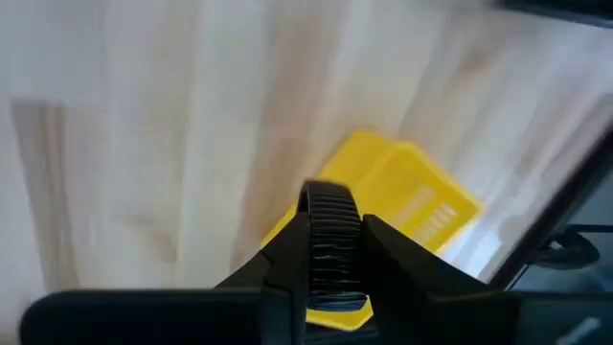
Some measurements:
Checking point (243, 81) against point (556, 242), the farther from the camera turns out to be point (556, 242).
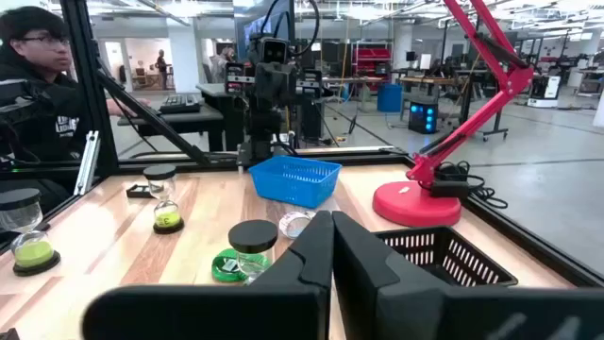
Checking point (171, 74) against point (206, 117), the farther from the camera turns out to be point (171, 74).
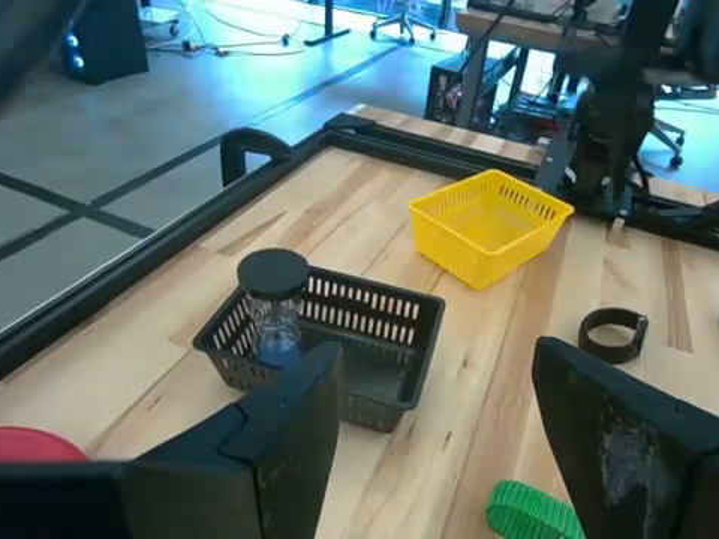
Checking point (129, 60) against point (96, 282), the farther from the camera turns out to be point (129, 60).
